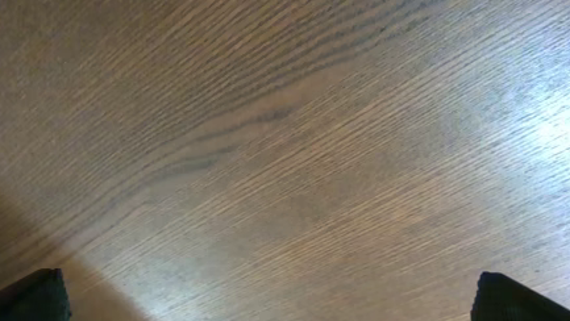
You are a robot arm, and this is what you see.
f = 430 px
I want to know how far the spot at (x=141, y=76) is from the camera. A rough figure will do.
roughly 21 centimeters
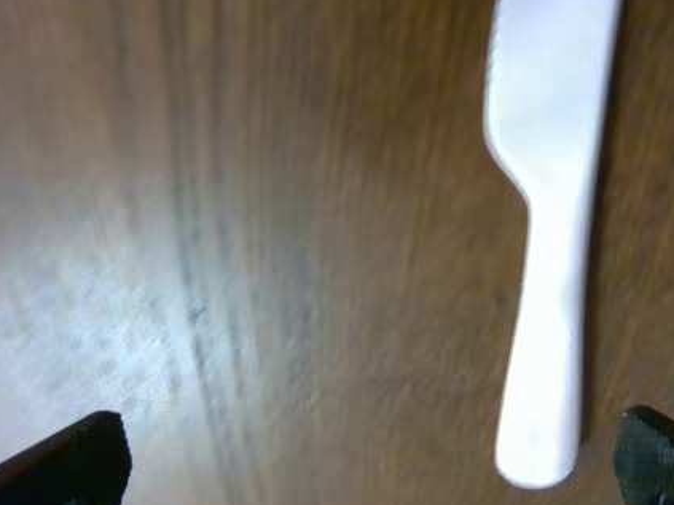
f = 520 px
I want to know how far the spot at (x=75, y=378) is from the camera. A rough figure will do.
roughly 17 centimeters
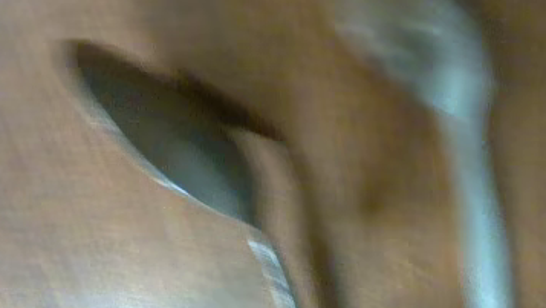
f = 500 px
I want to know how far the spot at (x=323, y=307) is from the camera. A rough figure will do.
roughly 12 centimeters
